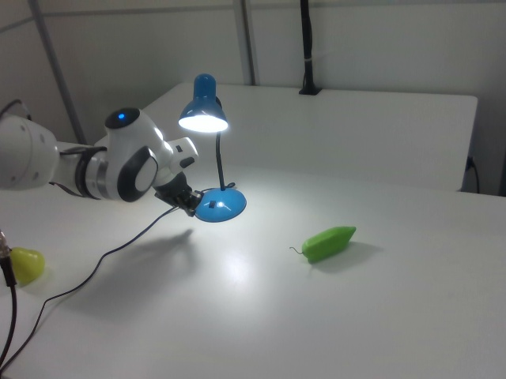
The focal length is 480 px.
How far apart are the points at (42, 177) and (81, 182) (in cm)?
21.6
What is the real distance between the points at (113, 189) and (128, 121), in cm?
13.0
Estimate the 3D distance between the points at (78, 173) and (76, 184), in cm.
2.3
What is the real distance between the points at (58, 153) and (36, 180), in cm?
5.3
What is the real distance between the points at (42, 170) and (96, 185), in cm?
21.0
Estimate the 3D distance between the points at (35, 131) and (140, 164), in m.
0.237
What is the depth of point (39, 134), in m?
0.681
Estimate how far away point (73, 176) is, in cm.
90.6
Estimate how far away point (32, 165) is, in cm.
66.6
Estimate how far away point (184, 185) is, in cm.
106.9
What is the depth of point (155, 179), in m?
0.999
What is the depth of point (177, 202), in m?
1.128
